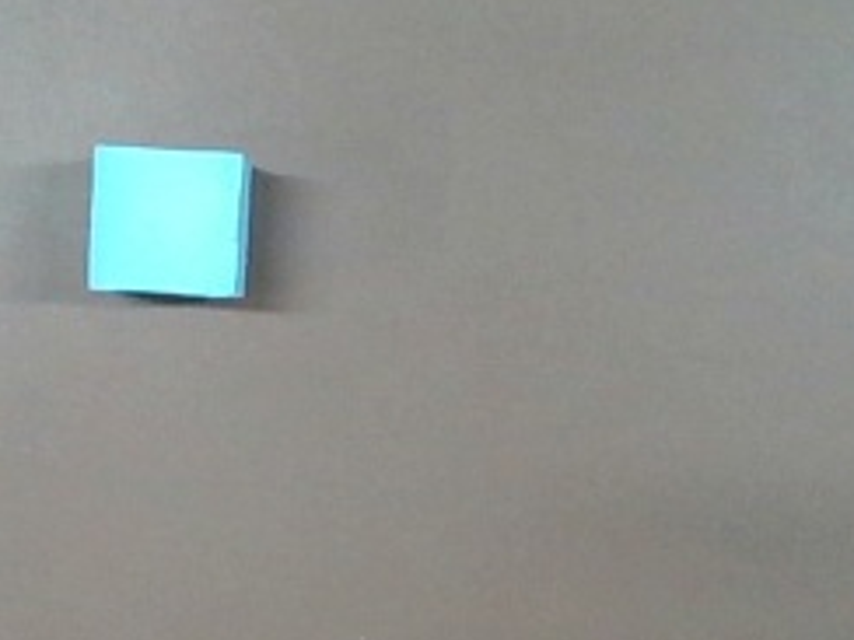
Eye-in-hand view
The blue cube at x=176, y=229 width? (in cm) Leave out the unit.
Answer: 6.6
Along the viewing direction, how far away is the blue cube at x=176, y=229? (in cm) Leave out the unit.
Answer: 54.5
